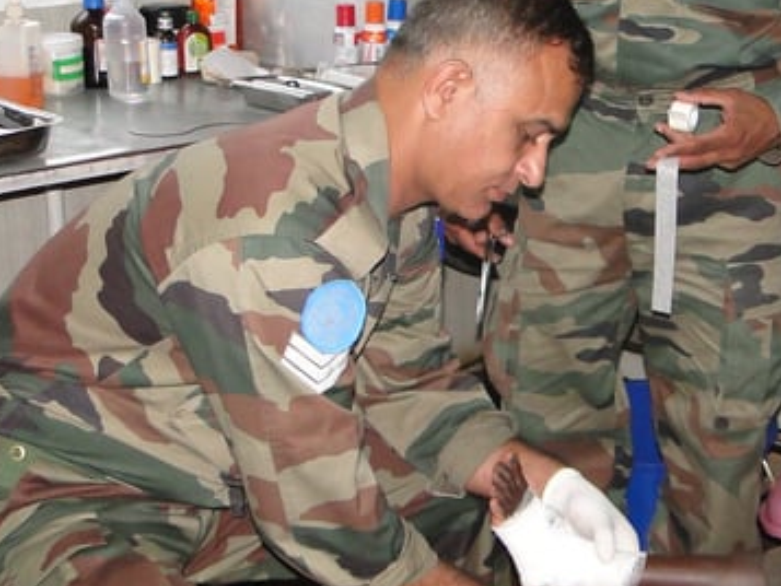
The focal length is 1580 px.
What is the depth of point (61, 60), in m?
2.91
